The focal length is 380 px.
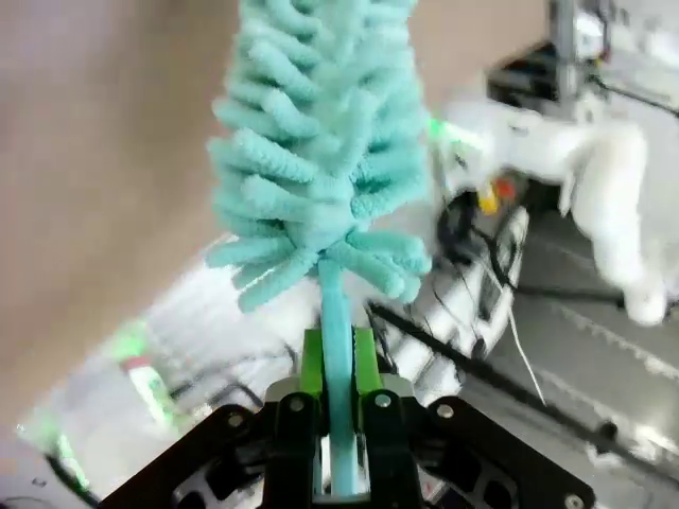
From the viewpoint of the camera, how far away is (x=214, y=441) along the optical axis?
92 mm

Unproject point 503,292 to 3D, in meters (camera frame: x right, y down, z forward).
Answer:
(0.485, 0.094, 1.077)

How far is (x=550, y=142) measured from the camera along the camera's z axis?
594 millimetres

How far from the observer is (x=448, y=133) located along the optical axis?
2.310 ft

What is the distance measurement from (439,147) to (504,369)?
2327mm

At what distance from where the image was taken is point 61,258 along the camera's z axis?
0.687 ft

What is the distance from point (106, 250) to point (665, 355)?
345.2 cm

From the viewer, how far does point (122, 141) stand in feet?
0.701

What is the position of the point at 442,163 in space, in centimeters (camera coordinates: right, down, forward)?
(20.7, -19.6, 74.4)

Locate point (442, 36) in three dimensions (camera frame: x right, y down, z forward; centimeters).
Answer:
(12.3, -27.0, 39.8)

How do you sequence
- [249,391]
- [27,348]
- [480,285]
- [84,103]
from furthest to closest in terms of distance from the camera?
[480,285] > [249,391] > [27,348] > [84,103]

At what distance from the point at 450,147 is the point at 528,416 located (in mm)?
2287

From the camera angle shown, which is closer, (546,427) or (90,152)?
(90,152)

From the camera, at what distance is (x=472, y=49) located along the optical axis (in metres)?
0.454

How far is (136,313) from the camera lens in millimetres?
270

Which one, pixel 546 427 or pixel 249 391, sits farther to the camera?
pixel 546 427

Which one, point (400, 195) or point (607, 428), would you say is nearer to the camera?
point (400, 195)

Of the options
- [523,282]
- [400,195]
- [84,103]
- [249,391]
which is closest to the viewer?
[400,195]

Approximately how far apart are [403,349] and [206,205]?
611 mm

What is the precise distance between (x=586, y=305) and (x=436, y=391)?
2414mm

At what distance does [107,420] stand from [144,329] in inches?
5.00

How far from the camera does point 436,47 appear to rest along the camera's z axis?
1.303 ft

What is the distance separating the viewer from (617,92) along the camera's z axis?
5.153 feet
